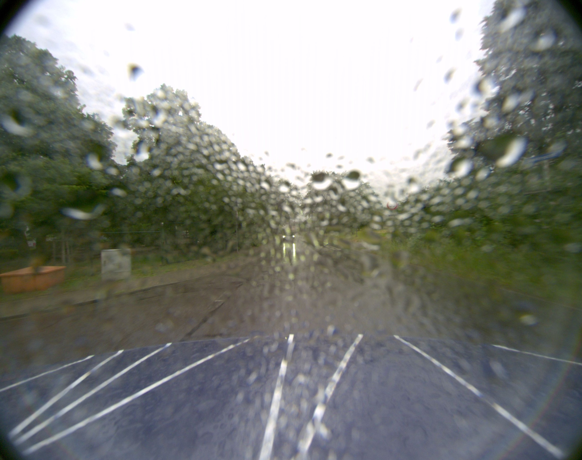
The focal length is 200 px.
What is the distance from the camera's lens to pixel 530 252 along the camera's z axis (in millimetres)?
5352

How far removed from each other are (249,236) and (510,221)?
47.7 feet

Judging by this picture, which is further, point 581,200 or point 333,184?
point 333,184

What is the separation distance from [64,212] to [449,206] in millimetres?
16626

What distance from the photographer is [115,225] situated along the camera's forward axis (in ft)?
55.4

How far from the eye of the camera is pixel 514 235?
17.3 ft

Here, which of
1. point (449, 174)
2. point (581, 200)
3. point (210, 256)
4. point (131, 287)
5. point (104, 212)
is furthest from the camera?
point (104, 212)

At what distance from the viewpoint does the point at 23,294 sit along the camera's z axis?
6.74 m

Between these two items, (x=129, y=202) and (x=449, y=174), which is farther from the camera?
(x=129, y=202)

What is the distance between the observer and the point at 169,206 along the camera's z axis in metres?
17.2

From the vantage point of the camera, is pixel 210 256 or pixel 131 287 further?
pixel 210 256

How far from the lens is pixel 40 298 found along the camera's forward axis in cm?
661

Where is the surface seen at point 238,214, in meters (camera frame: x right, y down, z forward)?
(-3.20, -1.03, 12.09)

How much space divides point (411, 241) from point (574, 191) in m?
5.64

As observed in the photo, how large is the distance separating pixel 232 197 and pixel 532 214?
12087mm

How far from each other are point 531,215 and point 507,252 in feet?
4.43

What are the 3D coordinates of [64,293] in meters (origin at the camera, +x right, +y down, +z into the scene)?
(-7.57, 2.04, 6.78)

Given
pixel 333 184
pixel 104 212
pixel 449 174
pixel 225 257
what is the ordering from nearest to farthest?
pixel 449 174 < pixel 225 257 < pixel 104 212 < pixel 333 184

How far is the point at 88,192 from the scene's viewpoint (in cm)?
957

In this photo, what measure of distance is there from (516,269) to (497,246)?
155 cm

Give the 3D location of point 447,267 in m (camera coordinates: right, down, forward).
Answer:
(5.09, 1.15, 6.68)

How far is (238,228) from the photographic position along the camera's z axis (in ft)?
41.4

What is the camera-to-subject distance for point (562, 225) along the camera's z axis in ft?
14.1
